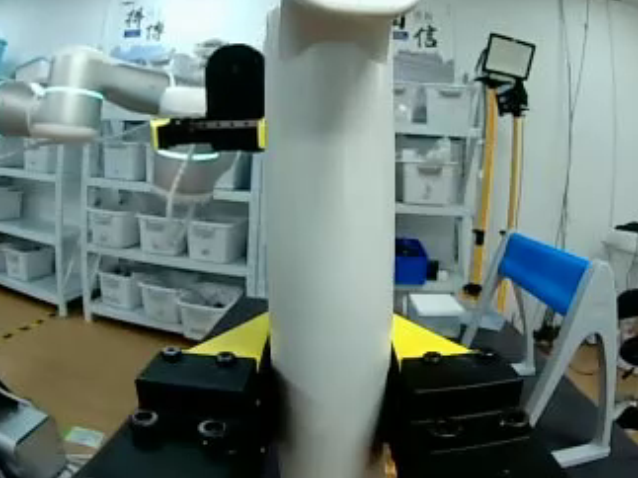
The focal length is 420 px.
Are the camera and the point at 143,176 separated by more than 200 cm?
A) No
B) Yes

B

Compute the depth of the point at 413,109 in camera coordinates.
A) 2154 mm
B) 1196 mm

A

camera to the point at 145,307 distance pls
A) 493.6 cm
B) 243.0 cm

B

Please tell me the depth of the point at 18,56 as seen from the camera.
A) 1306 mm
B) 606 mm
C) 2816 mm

C

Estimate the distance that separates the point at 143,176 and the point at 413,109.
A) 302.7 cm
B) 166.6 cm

B

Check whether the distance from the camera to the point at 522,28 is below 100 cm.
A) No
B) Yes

A

